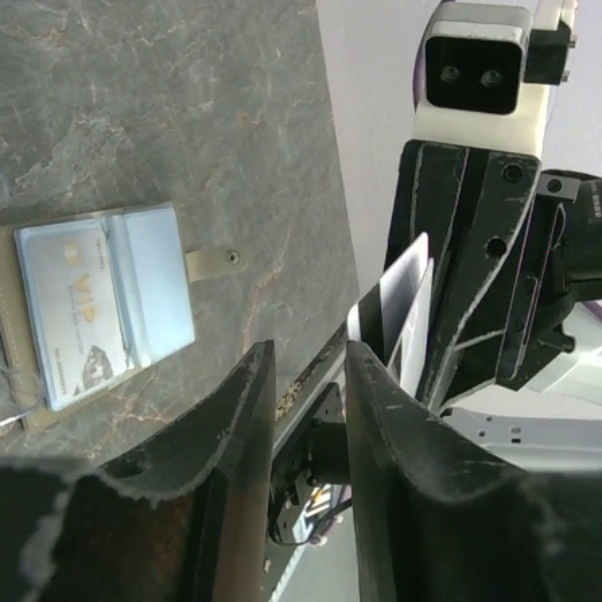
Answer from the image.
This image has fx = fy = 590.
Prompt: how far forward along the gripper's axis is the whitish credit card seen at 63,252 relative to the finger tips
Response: 128 mm

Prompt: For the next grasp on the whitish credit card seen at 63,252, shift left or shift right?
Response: Left

